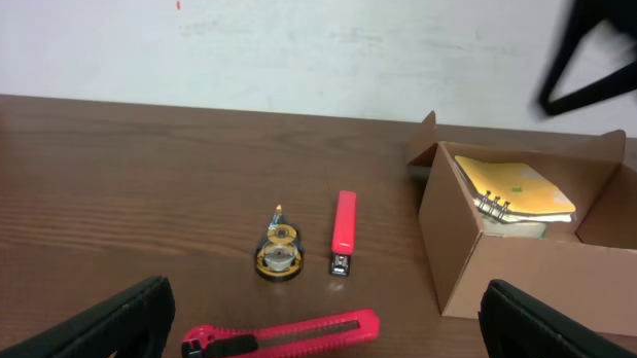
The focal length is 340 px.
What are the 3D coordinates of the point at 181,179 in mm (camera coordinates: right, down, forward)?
(-171, 1, 420)

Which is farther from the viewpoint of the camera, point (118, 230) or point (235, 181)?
point (235, 181)

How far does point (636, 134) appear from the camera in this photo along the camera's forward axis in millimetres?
628

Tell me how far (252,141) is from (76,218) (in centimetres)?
24.4

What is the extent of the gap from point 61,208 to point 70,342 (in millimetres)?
377

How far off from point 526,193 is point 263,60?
441 mm

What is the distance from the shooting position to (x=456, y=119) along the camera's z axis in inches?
24.21

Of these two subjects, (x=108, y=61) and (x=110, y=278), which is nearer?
(x=110, y=278)

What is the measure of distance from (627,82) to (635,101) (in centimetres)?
62.7

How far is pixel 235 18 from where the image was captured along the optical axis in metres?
0.52

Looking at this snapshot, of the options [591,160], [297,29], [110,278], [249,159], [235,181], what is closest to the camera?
[110,278]

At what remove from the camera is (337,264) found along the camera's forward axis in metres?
0.31

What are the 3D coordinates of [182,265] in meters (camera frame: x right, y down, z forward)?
(-0.124, 0.080, 0.308)

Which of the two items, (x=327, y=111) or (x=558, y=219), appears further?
(x=327, y=111)

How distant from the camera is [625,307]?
255 mm

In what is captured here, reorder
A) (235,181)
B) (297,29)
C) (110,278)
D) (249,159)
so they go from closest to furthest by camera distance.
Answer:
(110,278) → (235,181) → (249,159) → (297,29)

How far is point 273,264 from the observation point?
30.2 cm

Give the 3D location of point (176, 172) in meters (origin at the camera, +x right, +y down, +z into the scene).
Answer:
(-0.182, -0.009, 0.432)

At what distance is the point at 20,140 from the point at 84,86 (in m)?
0.16

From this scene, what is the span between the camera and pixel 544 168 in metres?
0.34

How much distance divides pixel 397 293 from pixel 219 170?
273mm

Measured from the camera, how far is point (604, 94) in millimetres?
162

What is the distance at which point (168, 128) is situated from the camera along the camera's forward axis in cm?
53.0
